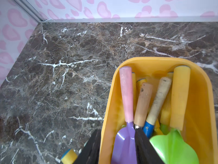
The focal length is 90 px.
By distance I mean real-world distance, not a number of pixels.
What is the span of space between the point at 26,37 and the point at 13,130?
43.2cm

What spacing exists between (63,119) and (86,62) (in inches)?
7.04

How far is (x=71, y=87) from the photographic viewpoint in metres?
0.307

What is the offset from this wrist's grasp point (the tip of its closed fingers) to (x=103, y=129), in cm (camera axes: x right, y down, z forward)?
(-1.6, 2.9, 7.1)

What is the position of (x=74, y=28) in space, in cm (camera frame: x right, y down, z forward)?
(-14.5, -20.8, 39.8)

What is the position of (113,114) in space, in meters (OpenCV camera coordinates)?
(0.011, 0.063, 0.194)

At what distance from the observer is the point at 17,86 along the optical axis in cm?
40.3

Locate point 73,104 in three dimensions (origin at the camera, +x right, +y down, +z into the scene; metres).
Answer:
(-0.107, 0.064, 0.285)

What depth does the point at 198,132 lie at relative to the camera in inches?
5.36

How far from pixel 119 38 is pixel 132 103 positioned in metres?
0.215

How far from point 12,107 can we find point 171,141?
1.687 ft

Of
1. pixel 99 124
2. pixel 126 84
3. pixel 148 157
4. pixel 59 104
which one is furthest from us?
pixel 59 104

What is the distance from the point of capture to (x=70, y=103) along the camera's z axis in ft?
0.949

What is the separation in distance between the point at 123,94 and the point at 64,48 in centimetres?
32.3

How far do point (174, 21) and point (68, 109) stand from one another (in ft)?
1.302

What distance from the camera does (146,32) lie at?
0.901 ft

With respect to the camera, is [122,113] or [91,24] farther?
[91,24]

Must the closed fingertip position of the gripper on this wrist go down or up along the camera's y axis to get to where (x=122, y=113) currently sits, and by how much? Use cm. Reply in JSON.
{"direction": "down", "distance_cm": 2.0}

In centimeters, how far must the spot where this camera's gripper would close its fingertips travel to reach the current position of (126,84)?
9.7

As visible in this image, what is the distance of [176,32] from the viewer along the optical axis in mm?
242

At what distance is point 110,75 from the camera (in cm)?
27.2

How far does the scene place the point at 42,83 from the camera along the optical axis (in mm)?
359

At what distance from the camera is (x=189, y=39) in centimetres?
22.4

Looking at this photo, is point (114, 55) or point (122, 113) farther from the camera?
point (114, 55)

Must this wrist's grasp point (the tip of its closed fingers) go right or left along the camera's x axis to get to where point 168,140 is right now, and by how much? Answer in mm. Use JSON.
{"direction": "right", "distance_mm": 83}

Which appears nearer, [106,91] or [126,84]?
[126,84]

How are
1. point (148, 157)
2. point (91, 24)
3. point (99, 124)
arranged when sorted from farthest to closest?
1. point (91, 24)
2. point (99, 124)
3. point (148, 157)
